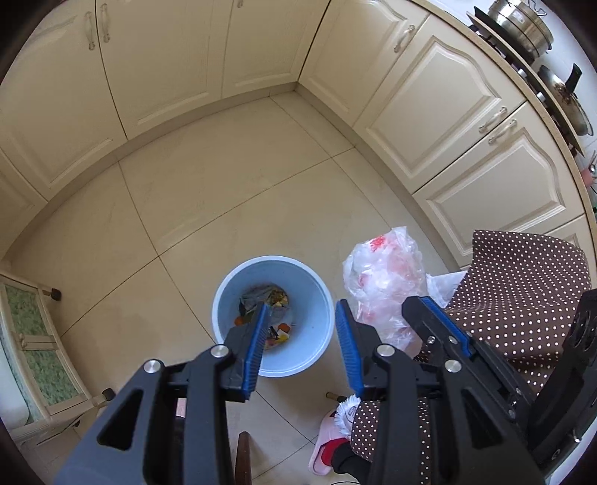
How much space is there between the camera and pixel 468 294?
1.184 feet

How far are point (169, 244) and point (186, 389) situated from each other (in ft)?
2.291

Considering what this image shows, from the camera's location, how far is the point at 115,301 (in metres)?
0.540

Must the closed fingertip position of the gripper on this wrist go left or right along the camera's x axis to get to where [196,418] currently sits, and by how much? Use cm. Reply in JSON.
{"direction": "left", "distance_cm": 2.9}

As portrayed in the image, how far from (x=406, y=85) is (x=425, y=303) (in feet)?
2.732

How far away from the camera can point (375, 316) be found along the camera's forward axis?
0.456 feet

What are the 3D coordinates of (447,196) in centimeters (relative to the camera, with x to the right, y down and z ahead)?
(57.6, -20.9, 75.2)

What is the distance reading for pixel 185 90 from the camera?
613 millimetres

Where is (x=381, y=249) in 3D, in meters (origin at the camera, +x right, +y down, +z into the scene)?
(0.056, 0.000, 0.152)

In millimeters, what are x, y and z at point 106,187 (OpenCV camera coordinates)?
(-738, -236, 620)

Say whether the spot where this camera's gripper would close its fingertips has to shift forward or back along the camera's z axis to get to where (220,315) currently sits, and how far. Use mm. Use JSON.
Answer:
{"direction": "forward", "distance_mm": 295}

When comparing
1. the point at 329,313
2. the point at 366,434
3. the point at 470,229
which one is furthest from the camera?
the point at 470,229

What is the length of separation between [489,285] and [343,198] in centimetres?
65.3

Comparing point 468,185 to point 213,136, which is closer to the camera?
point 468,185

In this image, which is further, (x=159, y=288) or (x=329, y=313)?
(x=159, y=288)

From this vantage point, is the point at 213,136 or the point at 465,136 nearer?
the point at 465,136

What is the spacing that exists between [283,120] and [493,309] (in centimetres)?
104.2

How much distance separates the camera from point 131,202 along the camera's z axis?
640 millimetres

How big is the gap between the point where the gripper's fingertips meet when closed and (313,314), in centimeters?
42.1

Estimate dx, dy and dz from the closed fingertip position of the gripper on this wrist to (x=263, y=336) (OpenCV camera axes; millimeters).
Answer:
(-17, 5, -31)

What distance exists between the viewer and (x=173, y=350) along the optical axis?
55.7cm

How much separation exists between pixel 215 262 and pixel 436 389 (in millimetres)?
691

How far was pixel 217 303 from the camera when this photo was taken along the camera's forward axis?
40.4 centimetres

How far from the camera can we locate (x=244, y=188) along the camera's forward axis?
30.69 inches

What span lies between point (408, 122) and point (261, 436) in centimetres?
120.1

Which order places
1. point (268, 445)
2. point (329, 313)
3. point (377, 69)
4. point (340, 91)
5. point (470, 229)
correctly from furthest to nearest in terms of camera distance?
point (340, 91), point (470, 229), point (377, 69), point (268, 445), point (329, 313)

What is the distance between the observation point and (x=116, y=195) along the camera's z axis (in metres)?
0.627
